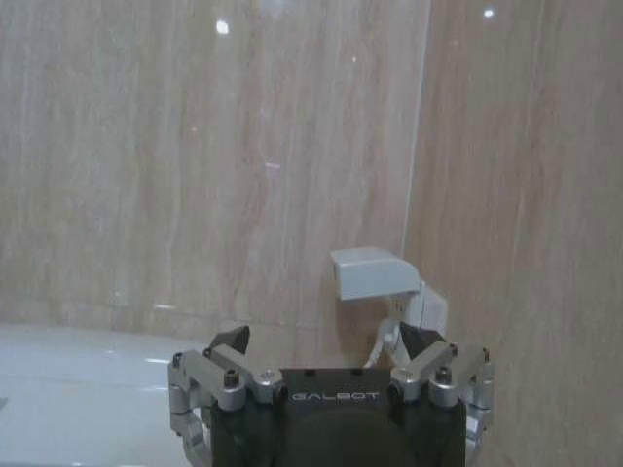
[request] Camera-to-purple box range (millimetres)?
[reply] Purple box not found.
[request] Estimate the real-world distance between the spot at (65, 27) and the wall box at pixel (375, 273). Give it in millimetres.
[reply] 529mm.
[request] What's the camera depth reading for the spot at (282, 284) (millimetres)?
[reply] 505mm.
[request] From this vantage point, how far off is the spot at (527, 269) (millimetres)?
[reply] 312mm.
